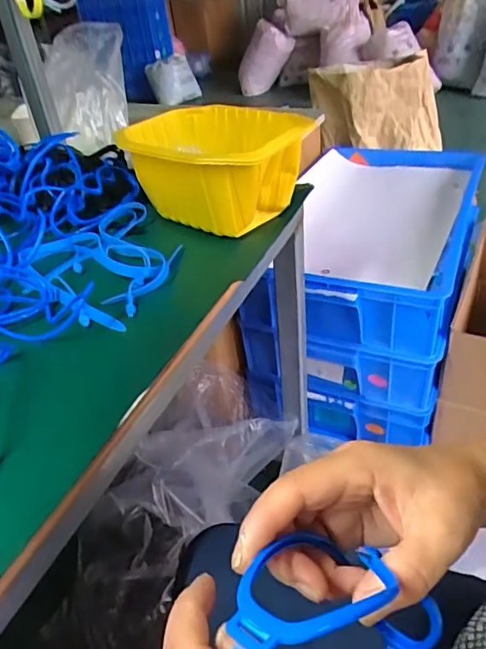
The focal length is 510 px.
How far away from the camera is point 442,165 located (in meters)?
1.246

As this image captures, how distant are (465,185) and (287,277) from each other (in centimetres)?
60.0

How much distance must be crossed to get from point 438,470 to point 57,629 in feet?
3.504

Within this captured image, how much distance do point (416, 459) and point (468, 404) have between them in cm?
80.8

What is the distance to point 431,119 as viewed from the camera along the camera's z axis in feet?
5.354

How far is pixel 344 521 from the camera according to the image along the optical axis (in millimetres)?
257

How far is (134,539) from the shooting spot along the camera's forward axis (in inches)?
38.25

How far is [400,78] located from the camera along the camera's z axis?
142.2cm

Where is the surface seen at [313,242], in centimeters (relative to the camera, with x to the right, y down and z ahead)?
(16.3, -18.9, 118.0)

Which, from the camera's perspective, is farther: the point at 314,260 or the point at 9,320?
the point at 314,260

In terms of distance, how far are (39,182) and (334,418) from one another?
765 millimetres

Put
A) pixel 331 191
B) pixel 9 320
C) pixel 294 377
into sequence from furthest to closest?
pixel 331 191
pixel 294 377
pixel 9 320

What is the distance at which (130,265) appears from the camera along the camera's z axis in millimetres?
585

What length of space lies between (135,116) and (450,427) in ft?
3.706

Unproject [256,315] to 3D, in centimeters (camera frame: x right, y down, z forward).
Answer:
(2.6, -1.8, 99.7)

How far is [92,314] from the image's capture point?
53.5 centimetres

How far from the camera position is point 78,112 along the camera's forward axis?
87.9 centimetres

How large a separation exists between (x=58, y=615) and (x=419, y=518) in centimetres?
105.6

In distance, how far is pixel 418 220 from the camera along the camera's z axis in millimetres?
1230

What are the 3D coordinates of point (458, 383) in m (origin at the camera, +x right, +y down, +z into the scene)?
(0.413, 0.114, 0.976)

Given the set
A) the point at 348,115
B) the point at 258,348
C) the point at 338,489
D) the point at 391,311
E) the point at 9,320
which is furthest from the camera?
the point at 348,115

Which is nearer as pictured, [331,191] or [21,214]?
[21,214]

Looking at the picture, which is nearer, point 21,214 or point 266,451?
point 21,214
